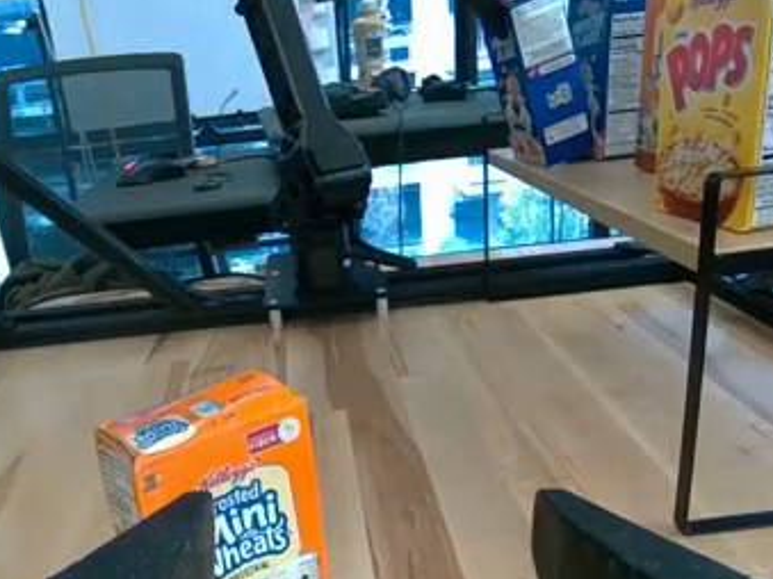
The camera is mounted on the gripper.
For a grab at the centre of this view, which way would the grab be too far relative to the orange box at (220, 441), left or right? right
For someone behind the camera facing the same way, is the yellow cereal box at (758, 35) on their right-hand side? yes
